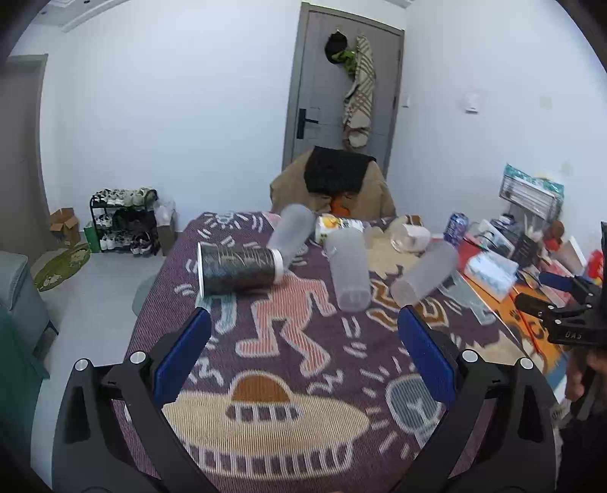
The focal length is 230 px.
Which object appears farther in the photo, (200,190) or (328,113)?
(200,190)

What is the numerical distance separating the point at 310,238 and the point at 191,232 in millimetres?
287

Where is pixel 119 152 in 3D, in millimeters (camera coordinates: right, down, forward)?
(-1518, -749, 1370)

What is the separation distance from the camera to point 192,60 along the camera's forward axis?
1.177m

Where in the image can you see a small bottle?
[337,226]

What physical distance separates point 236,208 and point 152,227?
28.66 inches

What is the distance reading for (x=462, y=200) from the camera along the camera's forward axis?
3.523 feet

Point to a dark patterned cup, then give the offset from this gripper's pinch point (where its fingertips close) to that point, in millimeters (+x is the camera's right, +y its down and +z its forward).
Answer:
[238,270], offset (-98, 7, 215)

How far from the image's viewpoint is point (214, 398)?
20.9cm

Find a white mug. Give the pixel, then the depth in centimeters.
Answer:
(411,235), 54.1 centimeters

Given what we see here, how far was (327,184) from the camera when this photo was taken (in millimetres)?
1075

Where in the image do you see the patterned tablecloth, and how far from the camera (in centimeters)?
(288,364), 27.0 centimeters

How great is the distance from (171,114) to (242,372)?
1.834 metres

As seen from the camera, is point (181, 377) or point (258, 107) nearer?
point (181, 377)

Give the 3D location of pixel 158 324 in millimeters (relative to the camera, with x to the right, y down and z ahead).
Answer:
(-206, 116, 269)

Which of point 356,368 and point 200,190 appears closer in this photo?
point 356,368

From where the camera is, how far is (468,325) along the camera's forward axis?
0.340m

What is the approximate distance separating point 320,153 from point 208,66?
3.816 feet

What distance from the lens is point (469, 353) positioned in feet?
0.211

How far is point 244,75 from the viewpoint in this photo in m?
1.340

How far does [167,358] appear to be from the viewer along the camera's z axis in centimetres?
6.7
